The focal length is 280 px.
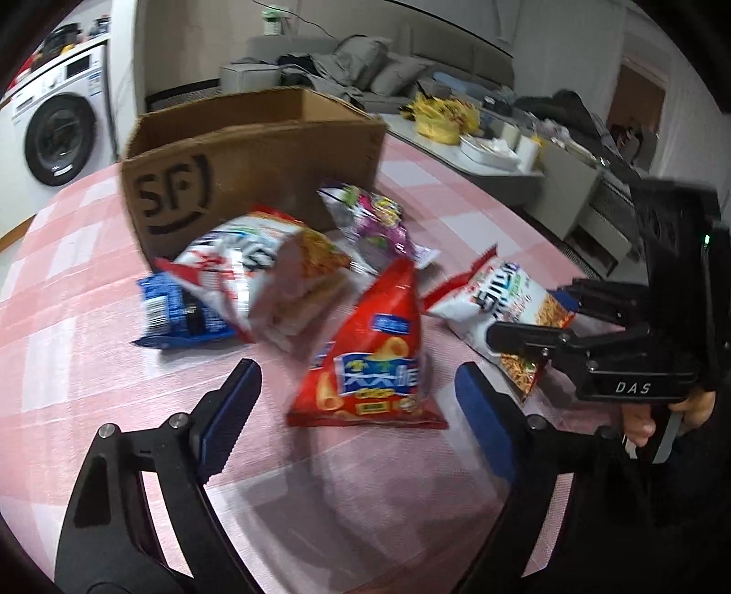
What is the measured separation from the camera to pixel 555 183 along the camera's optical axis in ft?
4.757

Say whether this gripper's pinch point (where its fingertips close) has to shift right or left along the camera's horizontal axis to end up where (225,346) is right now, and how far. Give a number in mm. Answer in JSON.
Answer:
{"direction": "left", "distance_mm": 101}

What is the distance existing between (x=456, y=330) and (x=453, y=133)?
4.336ft

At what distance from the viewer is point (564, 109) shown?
1.917 meters

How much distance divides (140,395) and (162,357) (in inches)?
1.49

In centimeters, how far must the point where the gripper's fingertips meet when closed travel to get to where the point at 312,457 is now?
8.3

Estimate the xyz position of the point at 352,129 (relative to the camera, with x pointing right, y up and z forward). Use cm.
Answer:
(-0.5, 12.8, 20.6)

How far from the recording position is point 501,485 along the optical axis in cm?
14.4

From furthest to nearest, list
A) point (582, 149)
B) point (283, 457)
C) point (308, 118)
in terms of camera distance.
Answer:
point (582, 149), point (308, 118), point (283, 457)

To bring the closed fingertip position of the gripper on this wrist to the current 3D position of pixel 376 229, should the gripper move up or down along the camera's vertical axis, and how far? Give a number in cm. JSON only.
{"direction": "up", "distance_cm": 8.0}

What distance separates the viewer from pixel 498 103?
1.632 meters

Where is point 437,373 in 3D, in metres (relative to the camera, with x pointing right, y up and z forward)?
(0.059, -0.065, 0.200)

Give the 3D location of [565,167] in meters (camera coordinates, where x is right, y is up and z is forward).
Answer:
(1.333, 0.773, 1.342)

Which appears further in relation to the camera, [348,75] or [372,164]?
[348,75]

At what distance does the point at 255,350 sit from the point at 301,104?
12.85 inches

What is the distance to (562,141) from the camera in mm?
1374

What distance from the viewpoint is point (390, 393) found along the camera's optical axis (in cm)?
14.6

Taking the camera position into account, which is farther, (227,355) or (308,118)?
(308,118)

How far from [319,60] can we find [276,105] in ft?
7.372

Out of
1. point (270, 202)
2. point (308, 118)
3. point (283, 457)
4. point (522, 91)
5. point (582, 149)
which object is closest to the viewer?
point (283, 457)

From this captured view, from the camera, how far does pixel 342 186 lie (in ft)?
0.752

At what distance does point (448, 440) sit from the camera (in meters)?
0.167

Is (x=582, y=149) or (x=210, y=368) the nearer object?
(x=210, y=368)

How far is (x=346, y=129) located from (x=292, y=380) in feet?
0.639

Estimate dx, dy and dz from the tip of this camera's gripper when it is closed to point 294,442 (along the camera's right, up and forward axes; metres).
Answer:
(-0.041, -0.065, 0.028)

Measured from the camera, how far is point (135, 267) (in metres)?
0.233

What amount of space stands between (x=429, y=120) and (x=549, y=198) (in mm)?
1029
